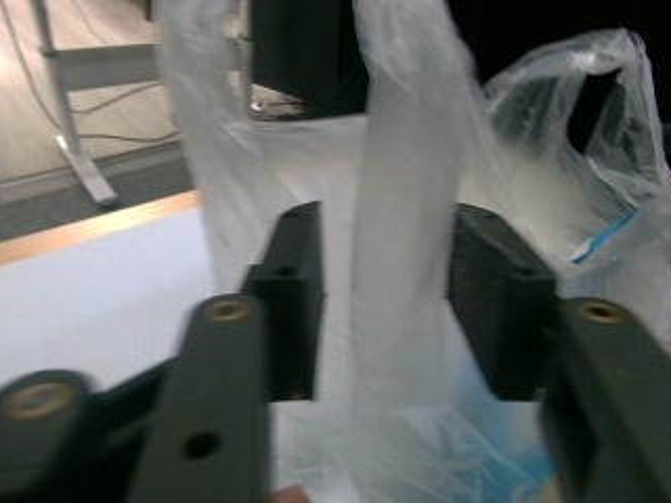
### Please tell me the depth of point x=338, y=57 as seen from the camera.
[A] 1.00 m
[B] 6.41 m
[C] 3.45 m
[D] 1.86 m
[D]

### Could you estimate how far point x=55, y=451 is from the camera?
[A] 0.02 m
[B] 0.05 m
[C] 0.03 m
[B]

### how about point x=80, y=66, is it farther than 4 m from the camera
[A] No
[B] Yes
[A]

